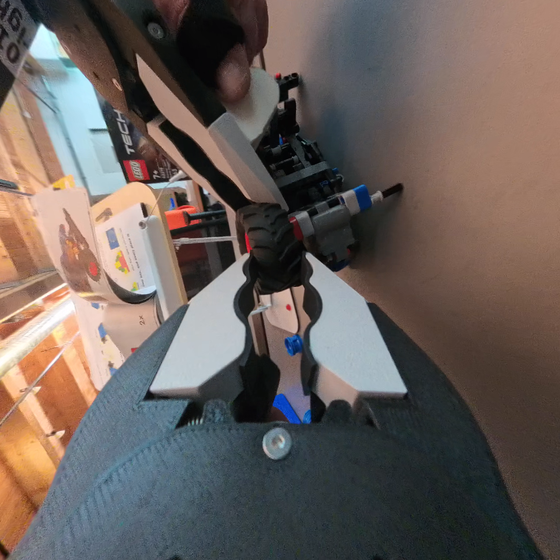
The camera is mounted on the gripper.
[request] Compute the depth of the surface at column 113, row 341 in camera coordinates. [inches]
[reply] 14.8
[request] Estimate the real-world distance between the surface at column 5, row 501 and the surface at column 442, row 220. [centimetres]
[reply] 491.7
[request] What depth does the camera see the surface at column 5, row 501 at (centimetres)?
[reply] 272.4
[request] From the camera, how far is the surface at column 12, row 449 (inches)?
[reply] 111.8
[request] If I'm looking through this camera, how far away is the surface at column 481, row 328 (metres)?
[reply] 0.127
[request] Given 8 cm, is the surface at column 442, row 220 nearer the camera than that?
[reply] no
